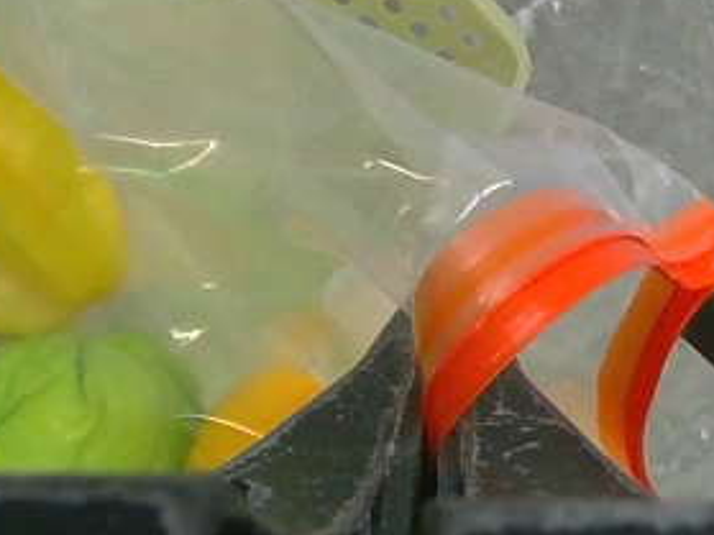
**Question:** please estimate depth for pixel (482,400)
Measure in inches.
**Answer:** ~4.0 in.

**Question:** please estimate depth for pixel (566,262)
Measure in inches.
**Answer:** ~3.9 in.

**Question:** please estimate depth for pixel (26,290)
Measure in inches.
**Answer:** ~10.7 in.

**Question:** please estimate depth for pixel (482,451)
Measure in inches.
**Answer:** ~3.5 in.

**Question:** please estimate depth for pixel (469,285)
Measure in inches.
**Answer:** ~3.9 in.

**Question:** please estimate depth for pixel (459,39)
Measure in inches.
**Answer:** ~15.3 in.

